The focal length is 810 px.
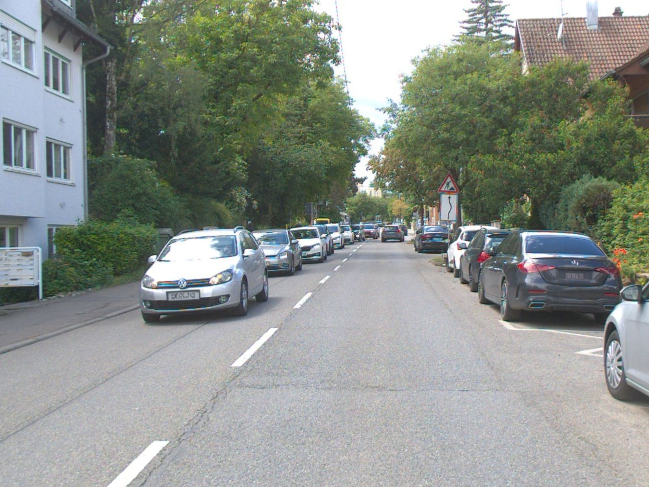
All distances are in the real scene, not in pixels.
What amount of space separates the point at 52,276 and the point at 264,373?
44.8 ft

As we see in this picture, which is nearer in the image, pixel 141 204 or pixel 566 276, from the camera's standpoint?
pixel 566 276

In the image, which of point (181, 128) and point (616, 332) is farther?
point (181, 128)

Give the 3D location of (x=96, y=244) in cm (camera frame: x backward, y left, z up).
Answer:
(-2351, 645, -1)

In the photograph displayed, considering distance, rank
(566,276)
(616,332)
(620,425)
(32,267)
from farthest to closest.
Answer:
(32,267) → (566,276) → (616,332) → (620,425)

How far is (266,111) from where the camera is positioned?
39215 mm

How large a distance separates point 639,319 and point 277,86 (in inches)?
1338

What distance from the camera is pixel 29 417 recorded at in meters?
7.17

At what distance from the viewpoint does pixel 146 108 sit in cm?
3305

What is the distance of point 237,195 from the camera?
55874 millimetres

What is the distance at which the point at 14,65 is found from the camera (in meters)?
22.1

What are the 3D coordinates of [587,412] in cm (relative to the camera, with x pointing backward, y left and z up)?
(-674, -222, -137)

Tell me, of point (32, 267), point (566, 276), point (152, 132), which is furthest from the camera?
point (152, 132)

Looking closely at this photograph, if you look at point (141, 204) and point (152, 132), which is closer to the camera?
point (141, 204)

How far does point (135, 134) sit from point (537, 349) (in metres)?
28.0

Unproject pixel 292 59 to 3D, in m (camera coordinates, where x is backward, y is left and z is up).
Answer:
(-37.42, 1.45, 8.10)

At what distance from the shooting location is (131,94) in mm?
35720

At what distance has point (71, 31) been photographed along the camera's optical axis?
25.4 m

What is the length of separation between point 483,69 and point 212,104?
1474 cm

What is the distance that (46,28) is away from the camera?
81.8ft

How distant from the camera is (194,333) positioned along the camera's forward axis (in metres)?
12.2

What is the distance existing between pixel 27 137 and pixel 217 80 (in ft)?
55.8

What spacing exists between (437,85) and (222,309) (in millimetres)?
17044
